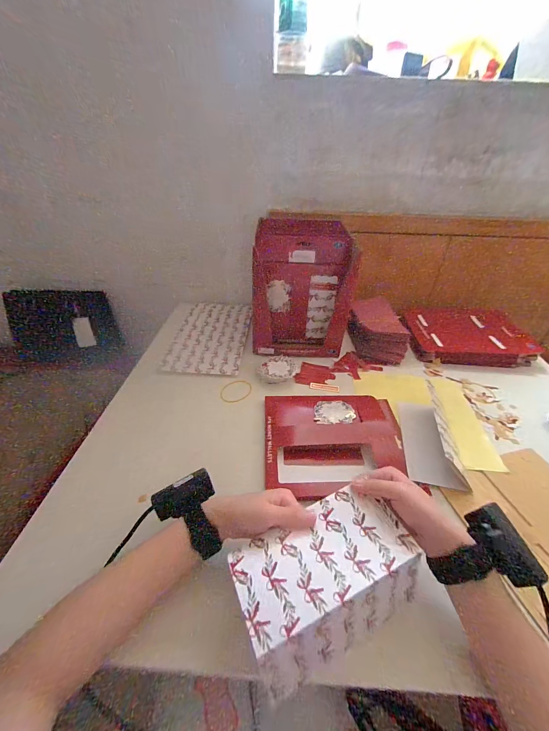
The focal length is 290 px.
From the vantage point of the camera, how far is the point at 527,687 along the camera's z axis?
245 mm

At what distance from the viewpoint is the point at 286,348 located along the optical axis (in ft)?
2.18

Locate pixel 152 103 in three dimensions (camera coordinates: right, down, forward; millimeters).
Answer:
(-254, -547, 604)

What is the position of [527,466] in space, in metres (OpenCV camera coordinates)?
(0.399, 0.159, 0.456)

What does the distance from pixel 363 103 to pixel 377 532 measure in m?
0.82

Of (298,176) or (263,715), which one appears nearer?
(263,715)

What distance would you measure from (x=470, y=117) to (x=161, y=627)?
3.419 feet

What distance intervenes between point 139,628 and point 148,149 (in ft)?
2.75

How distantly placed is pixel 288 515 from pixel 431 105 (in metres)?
0.86

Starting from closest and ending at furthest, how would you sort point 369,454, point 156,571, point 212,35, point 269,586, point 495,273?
point 269,586
point 156,571
point 369,454
point 212,35
point 495,273

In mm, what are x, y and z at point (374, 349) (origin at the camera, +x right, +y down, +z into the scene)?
(231, -36, 671)

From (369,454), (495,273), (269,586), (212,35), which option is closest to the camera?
(269,586)

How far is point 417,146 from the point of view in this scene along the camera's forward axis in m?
0.68

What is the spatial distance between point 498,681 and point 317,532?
0.631 feet

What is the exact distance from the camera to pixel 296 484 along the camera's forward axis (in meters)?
0.41

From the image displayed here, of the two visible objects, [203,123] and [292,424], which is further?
[203,123]

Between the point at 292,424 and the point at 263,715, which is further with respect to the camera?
the point at 292,424

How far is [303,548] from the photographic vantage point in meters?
0.29

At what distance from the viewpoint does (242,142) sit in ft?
2.17

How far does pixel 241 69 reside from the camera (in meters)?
0.59

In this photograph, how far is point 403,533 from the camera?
0.29 metres

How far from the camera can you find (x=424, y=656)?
0.28 meters

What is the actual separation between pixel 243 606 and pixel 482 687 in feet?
0.75
